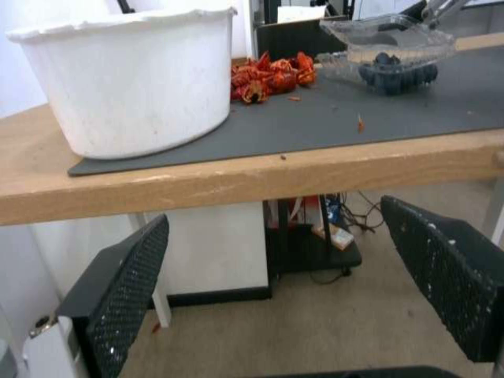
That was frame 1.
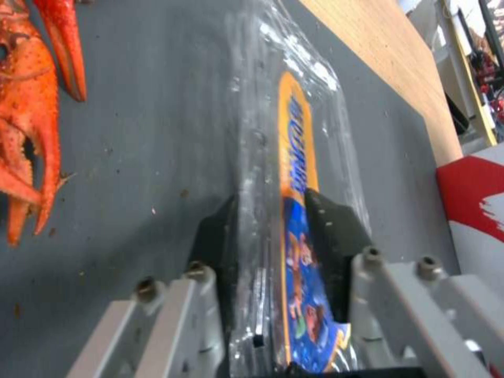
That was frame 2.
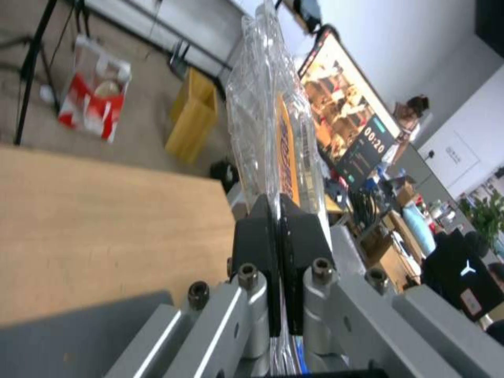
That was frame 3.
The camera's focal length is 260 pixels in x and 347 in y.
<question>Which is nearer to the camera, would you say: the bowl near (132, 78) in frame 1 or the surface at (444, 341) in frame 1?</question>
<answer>the bowl near (132, 78) in frame 1</answer>
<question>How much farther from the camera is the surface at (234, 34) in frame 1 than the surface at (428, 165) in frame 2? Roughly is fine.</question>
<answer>14 inches</answer>
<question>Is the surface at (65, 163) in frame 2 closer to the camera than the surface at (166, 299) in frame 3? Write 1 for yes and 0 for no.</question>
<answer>1</answer>
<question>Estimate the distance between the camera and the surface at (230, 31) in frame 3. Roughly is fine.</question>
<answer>118 inches</answer>
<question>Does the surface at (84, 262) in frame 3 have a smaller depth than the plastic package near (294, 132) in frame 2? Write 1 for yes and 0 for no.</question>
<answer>0</answer>
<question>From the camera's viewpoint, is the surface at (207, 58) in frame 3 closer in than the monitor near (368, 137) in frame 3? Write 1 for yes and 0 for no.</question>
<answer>0</answer>
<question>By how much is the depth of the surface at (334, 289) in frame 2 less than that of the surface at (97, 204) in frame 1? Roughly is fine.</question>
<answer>5 inches</answer>
